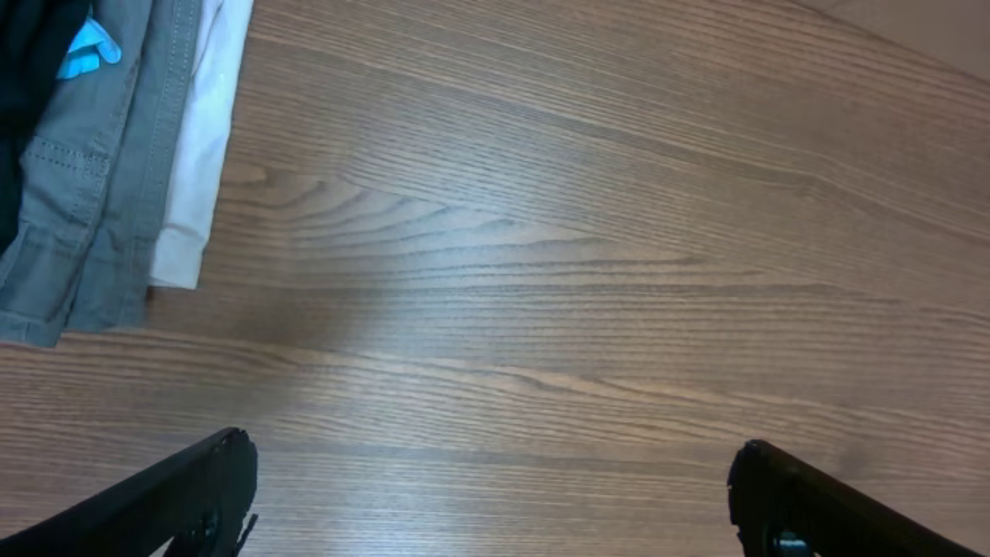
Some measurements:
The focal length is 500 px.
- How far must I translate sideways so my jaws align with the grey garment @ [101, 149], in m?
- 0.219 meters to the left
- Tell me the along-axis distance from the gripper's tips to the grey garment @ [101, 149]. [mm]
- 208 millimeters
